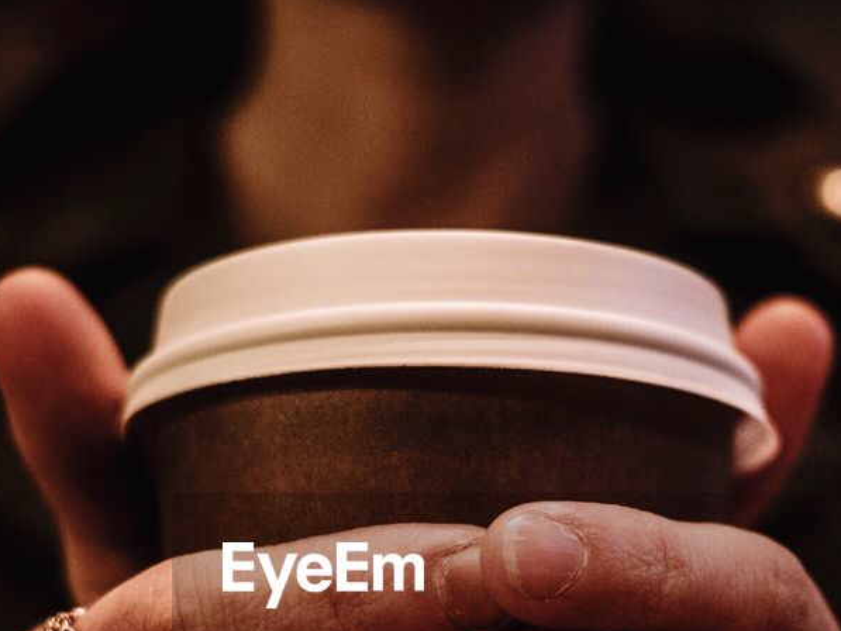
Operator: Tell me the distance from the viewpoint to the paper coffee cup.
Robot: 28.3 centimeters
Operator: Range to the white plastic cup lid?
Robot: 28.2 centimeters
Operator: Given the surface at (107, 510) and the surface at (413, 257), return the one closer to the camera.
Robot: the surface at (413, 257)
Operator: Does the surface at (69, 483) lie beyond 70 centimeters of the camera?
Robot: no
Operator: is the camera less than 20 centimeters away from the surface at (312, 586)
Robot: no
Operator: I'd like to know the distance between the white plastic cup lid at (454, 317) and the surface at (312, 586).
Robot: 4.1 centimeters
